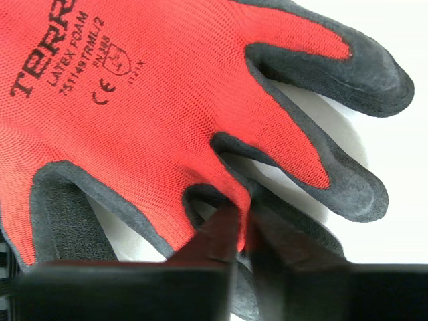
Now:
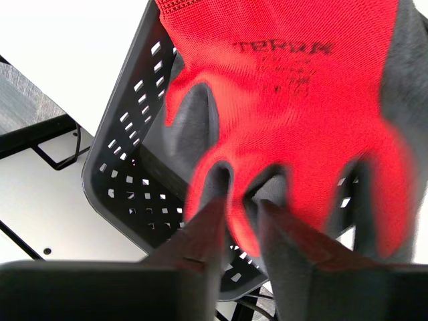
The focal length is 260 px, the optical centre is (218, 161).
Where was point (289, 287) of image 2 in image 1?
on the gripper
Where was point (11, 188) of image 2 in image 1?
out of view
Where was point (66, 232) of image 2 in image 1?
out of view
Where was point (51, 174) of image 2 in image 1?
out of view
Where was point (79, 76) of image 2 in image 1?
out of view
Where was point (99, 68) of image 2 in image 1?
out of view
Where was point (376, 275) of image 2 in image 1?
on the gripper
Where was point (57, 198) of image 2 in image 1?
out of view
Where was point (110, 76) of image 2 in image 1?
out of view
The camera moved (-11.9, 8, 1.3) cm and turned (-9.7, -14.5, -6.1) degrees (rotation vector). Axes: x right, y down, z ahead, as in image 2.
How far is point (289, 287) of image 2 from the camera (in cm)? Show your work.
Same point in image 1: it moves with the camera, so can't triangulate
Estimated depth ≈ 7.1 cm
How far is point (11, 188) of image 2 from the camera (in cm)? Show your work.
Same point in image 1: out of view, so can't triangulate
Estimated depth ≈ 38.8 cm
